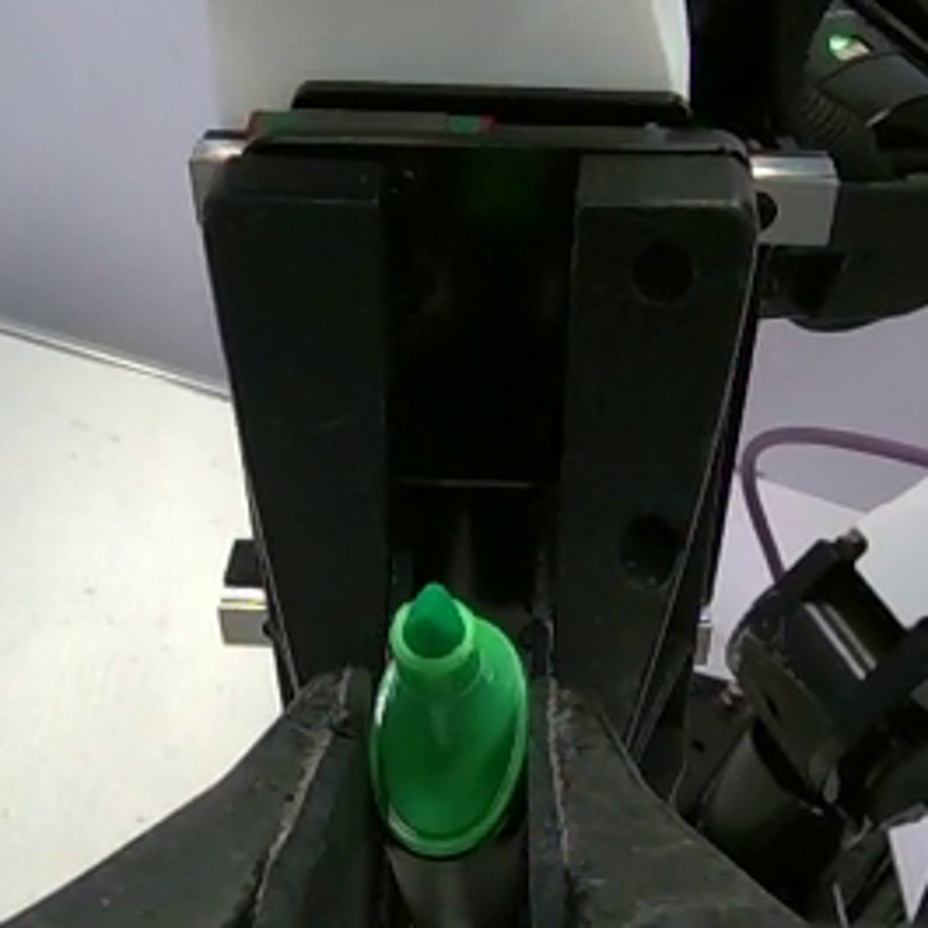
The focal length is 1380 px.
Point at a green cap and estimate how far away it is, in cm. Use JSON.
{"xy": [453, 691], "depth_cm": 12.7}
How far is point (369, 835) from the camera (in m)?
0.14
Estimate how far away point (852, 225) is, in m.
0.26
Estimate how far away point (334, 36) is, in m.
0.17
